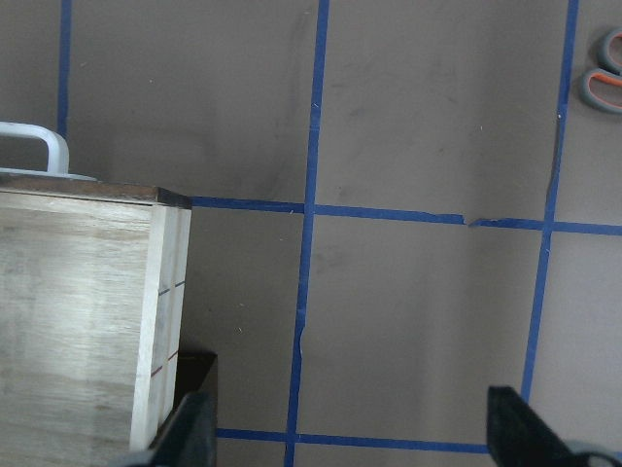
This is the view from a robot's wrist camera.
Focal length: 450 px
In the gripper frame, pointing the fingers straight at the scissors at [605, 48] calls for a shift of 26.0cm to the right and 20.5cm up.
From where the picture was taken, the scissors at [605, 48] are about 42.0cm away.
